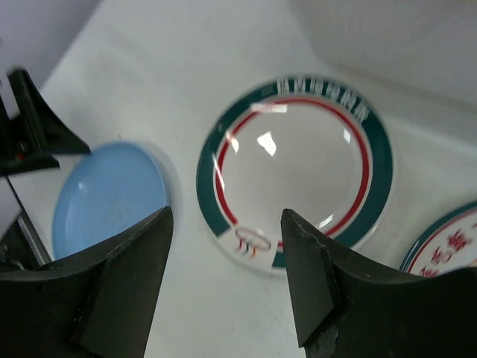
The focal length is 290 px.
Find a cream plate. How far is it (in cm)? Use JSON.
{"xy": [302, 145], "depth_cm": 30.4}
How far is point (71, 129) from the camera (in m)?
0.482
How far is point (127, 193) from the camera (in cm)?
38.9
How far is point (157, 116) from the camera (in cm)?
40.6
